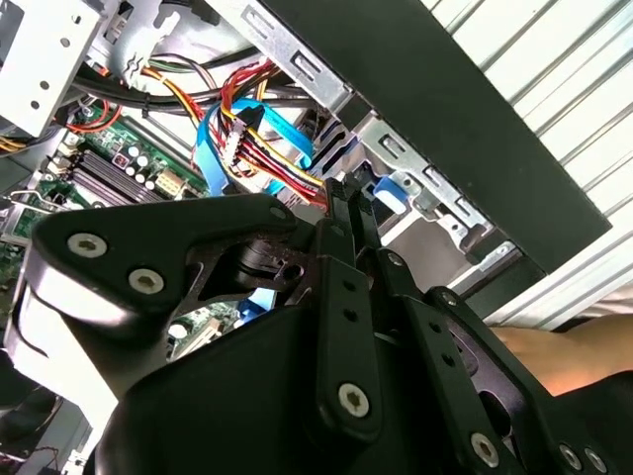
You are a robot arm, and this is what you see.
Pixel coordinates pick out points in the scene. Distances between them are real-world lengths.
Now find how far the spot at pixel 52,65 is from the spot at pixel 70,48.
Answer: As the crow flies, the spot at pixel 70,48 to the spot at pixel 52,65 is 0.4 inches.
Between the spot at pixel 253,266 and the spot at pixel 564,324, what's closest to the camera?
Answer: Measured from the camera, the closer of the spot at pixel 253,266 and the spot at pixel 564,324 is the spot at pixel 253,266.
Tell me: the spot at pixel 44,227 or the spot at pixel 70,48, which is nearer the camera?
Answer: For the spot at pixel 44,227 versus the spot at pixel 70,48, closer to the camera is the spot at pixel 44,227.
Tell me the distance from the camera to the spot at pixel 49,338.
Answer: The range from the camera to the spot at pixel 49,338 is 2.8 inches.
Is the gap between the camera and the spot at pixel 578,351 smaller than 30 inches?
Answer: Yes.
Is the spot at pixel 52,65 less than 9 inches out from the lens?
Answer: Yes.
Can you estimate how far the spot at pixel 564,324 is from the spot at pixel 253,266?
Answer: The estimated distance from the spot at pixel 564,324 to the spot at pixel 253,266 is 18.6 inches.
